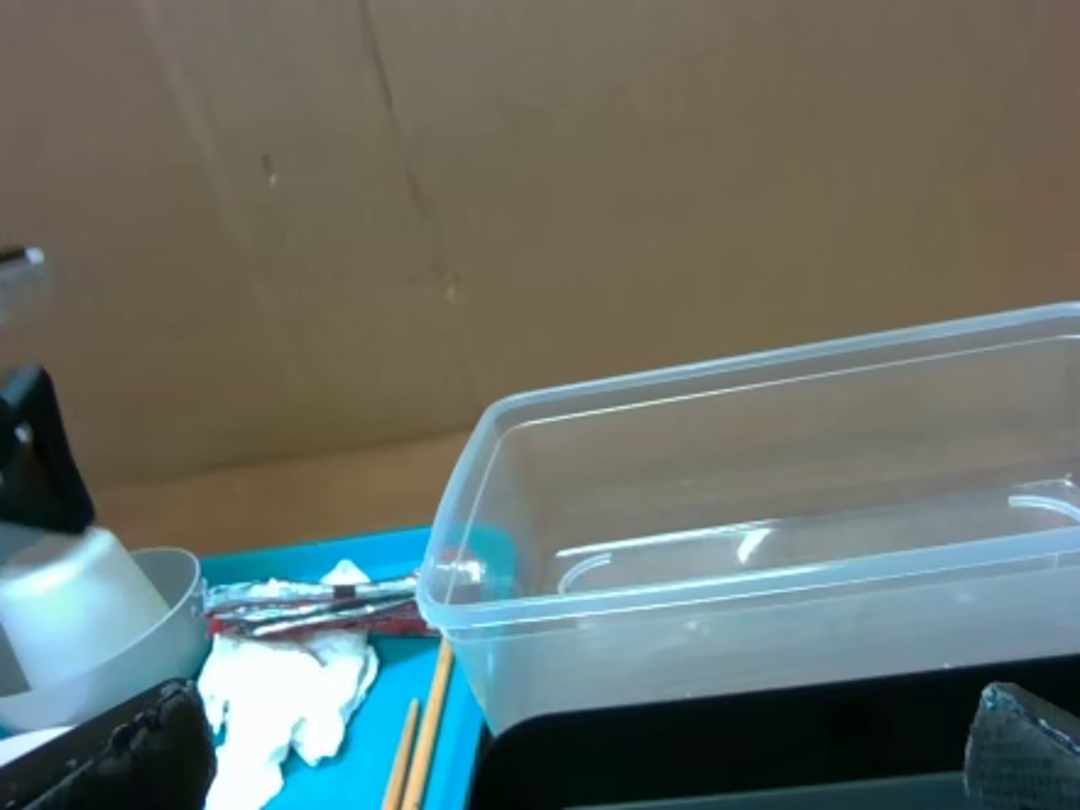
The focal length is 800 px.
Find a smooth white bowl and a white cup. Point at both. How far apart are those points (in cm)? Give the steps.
Smooth white bowl: at (165, 654), depth: about 38.8 cm
White cup: at (79, 600), depth: about 37.6 cm
Difference across the image: about 4.5 cm
Depth difference = 38.8 - 37.6 = 1.2 cm
Distance = sqrt(difference across the image^2 + depth difference^2) = sqrt(4.5^2 + 1.2^2) = 4.7 cm
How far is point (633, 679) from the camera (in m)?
0.288
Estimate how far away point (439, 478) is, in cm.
58.3
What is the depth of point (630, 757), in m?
0.287
